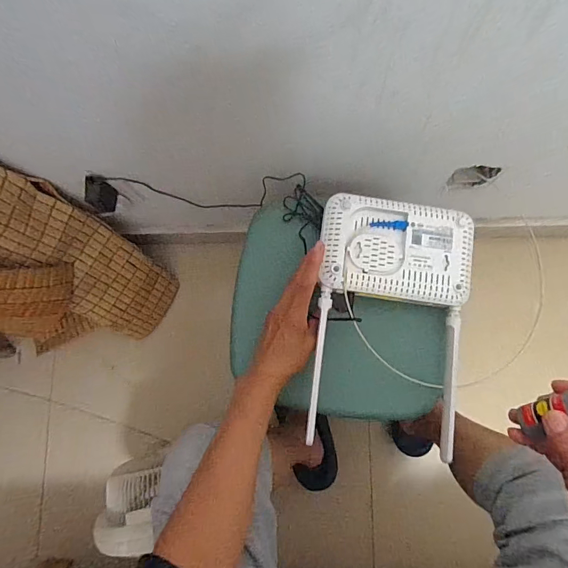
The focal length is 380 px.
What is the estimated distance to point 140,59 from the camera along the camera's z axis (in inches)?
26.46

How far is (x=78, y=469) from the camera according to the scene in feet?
3.163

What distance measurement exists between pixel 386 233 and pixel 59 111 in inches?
22.03

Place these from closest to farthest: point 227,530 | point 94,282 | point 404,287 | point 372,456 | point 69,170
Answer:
point 227,530, point 404,287, point 69,170, point 94,282, point 372,456

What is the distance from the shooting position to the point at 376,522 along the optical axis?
86.2cm

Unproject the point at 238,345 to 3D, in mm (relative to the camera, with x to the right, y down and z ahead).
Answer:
(-59, 80, 493)

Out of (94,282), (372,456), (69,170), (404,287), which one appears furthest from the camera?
(372,456)

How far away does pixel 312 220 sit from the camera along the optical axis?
0.503 meters

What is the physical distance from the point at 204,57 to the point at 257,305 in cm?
52.2

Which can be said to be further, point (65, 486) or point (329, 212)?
point (65, 486)

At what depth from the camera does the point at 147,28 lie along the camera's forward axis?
2.170 ft

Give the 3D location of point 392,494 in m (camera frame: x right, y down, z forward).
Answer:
(0.252, 0.490, 0.882)

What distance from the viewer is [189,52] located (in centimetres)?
70.6

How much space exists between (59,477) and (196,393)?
37.8cm

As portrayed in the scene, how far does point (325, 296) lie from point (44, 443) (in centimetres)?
90.1

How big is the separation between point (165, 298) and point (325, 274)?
2.019 feet

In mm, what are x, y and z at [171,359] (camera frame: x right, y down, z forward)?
(-294, 198, 995)

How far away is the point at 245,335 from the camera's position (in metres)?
0.496

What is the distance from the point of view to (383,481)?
0.886 m

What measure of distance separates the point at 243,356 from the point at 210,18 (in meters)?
0.621

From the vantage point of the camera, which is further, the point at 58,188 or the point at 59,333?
the point at 59,333

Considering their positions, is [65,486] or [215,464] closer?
[215,464]

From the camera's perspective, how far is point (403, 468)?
0.883 metres
